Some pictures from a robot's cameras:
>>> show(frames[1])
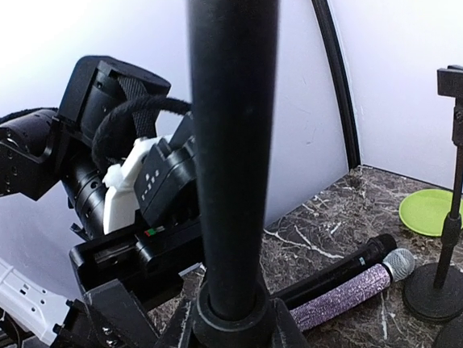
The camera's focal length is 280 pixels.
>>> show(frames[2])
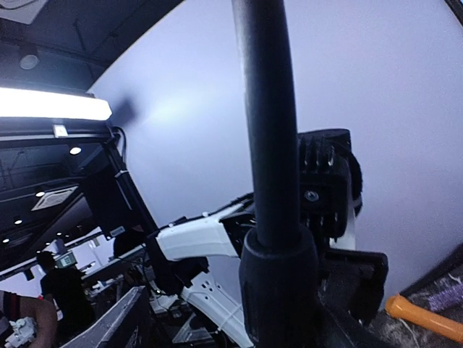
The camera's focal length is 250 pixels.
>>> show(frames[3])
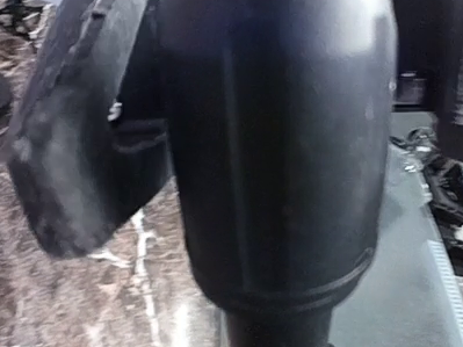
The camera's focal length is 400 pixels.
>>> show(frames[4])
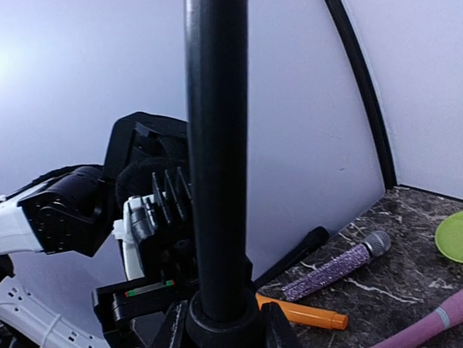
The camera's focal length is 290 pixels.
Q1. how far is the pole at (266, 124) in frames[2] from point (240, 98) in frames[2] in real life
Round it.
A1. Around 52 centimetres, point to point.

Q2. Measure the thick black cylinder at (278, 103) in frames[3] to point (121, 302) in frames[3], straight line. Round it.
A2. Best guess: 39 centimetres.

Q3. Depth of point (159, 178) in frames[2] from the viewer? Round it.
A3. About 64 centimetres.

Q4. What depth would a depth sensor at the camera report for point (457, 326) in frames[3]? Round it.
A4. That's 59 centimetres.

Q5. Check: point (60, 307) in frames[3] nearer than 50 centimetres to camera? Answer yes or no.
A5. yes

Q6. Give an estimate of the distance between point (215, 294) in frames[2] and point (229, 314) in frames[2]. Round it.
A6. About 5 centimetres apart.

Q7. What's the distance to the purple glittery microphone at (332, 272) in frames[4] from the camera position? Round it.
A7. Estimated at 50 centimetres.

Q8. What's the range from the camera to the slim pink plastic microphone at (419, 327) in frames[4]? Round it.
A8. I'd estimate 30 centimetres.

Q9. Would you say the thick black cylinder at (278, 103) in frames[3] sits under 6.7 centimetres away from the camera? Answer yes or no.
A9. yes

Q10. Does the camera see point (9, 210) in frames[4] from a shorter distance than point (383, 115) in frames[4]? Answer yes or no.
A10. yes

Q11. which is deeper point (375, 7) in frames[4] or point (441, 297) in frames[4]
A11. Probably point (375, 7) in frames[4].

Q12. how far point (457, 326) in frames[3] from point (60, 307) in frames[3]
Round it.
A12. 63 centimetres or so.

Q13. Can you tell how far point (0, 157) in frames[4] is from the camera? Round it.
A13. It's about 42 centimetres away.

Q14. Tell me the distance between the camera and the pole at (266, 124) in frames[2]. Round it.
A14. It's roughly 5 centimetres from the lens.

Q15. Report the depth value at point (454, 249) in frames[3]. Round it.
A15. Around 75 centimetres.

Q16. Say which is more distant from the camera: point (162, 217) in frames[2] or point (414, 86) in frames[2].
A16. Point (162, 217) in frames[2] is deeper.

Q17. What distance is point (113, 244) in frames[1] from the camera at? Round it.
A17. Its depth is about 13 centimetres.

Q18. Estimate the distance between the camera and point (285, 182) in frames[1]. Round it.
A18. About 68 centimetres from the camera.

